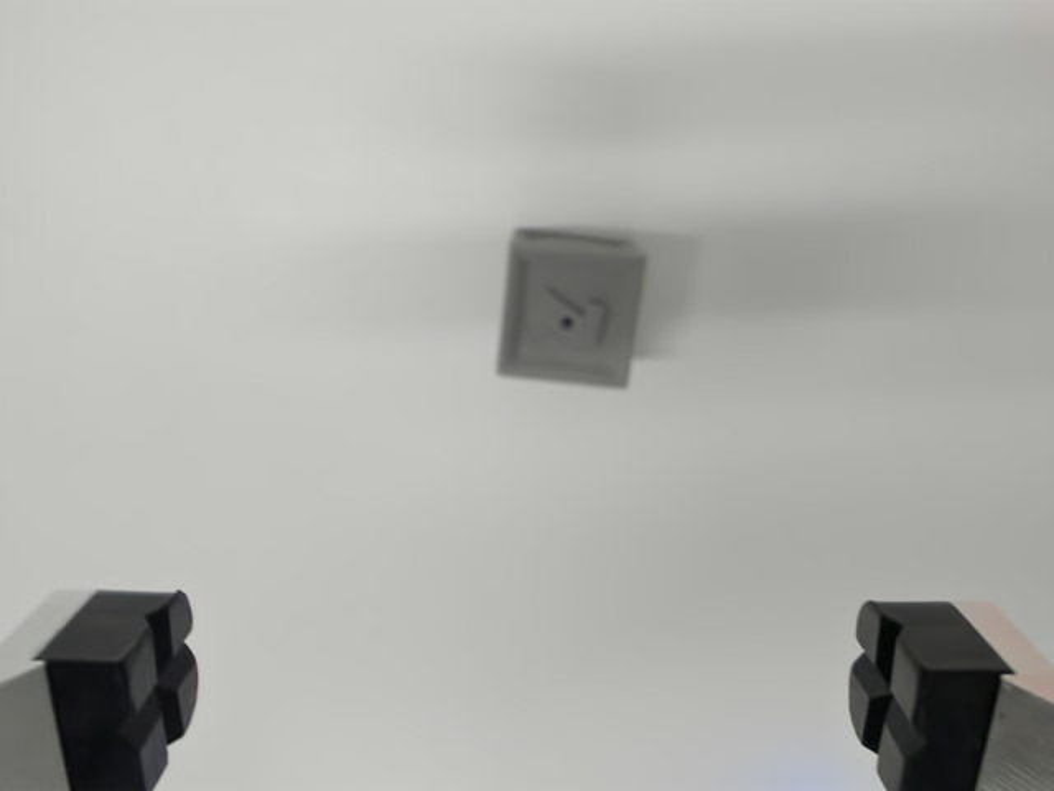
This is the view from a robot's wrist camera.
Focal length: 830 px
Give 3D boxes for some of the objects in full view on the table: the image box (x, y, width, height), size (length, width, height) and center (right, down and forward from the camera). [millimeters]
gray square box: [499, 229, 147, 158]; [54, 53, 54]; [18, -40, 354] mm

